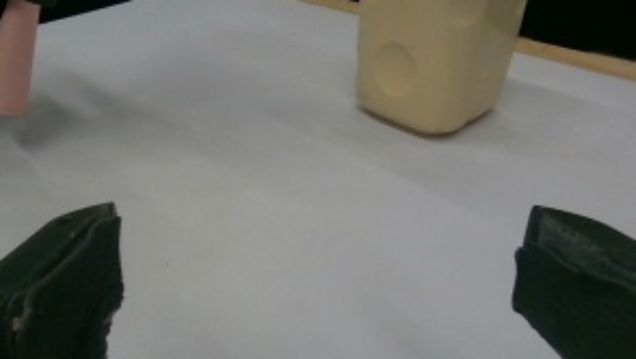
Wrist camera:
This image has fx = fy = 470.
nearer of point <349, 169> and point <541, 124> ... Point <349, 169>
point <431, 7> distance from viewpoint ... 272 mm
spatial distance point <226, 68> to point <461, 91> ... 213 mm
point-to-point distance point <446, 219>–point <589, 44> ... 1669 mm
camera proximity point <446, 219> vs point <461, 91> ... Point <446, 219>
